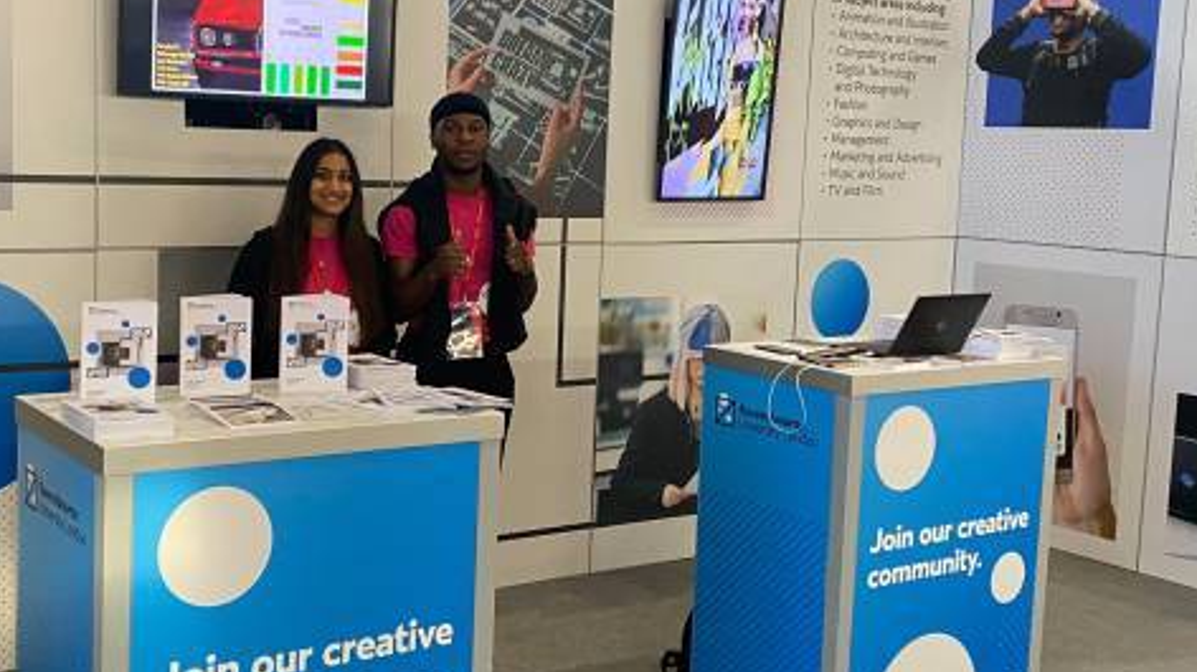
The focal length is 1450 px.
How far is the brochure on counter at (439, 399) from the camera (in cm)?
310.1
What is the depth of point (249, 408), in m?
2.880
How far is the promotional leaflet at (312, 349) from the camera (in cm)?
310.0
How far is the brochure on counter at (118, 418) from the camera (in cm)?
265.4
